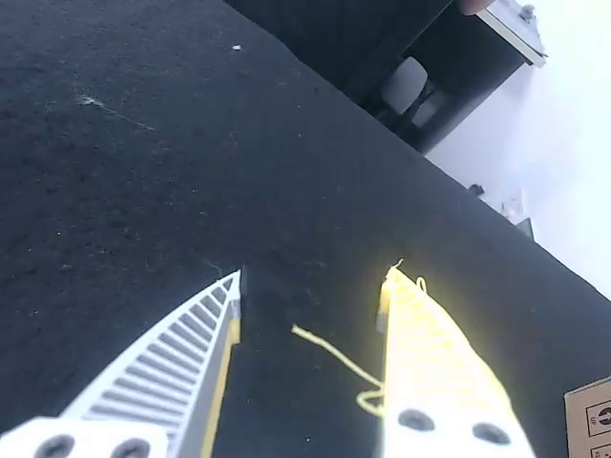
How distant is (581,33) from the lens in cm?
132.7

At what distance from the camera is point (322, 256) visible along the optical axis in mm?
275

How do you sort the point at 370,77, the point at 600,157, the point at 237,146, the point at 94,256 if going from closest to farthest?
the point at 94,256
the point at 237,146
the point at 370,77
the point at 600,157

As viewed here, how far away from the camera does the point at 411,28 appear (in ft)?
2.102

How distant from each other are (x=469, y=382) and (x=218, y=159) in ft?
0.721

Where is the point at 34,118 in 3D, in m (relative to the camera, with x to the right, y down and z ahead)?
(-0.134, -0.054, 0.226)

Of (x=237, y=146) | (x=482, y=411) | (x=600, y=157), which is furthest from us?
(x=600, y=157)

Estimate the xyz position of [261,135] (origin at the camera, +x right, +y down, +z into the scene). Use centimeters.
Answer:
(-2.3, -6.3, 31.3)

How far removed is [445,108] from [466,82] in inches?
4.58

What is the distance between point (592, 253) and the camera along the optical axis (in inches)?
42.42

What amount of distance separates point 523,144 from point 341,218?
1408mm

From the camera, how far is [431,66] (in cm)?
145.5

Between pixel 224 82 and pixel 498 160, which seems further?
pixel 498 160

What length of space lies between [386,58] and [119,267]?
60.6 centimetres

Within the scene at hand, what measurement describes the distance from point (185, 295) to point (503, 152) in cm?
155.7

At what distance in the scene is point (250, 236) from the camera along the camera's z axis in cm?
25.4

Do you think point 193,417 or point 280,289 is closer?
point 193,417

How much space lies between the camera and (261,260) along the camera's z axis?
0.248 metres

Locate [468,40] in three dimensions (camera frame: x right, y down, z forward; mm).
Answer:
(548, -569, 1363)

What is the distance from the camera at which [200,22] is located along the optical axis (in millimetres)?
351

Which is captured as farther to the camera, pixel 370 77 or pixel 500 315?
pixel 370 77

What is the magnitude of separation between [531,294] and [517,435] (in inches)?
13.84

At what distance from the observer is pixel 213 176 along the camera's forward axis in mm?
267
